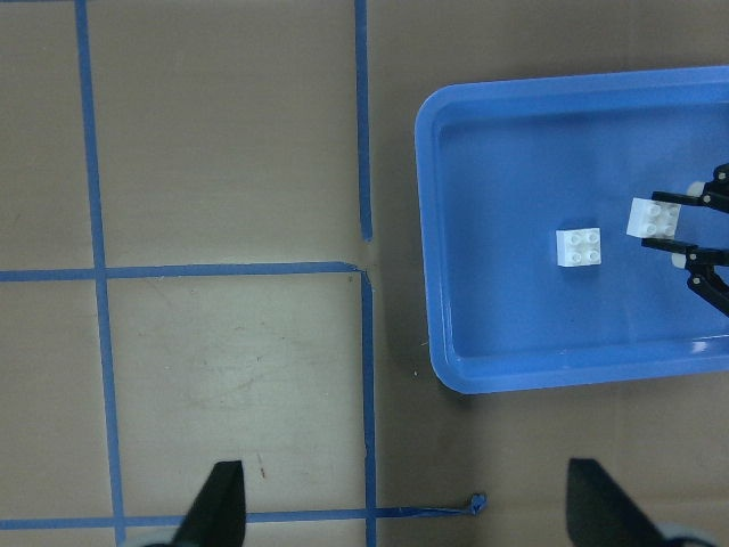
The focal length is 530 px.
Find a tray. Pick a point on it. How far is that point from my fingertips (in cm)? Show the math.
Where the fingertips would meet: pixel (408, 465), depth ≈ 16.0 cm
Tray: pixel (513, 170), depth ≈ 47.8 cm
Forward = object depth − fingertip depth = 47.8 − 16.0 = 31.8 cm
Right of the fingertips ≈ 11.9 cm
Down from the fingertips ≈ -15.3 cm
Straight-line distance = √(forward² + right² + down²) = √(31.8² + 11.9² + (-15.3)²) = 37.2 cm
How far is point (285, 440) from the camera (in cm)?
50.0
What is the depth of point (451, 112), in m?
0.46
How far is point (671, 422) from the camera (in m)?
0.51
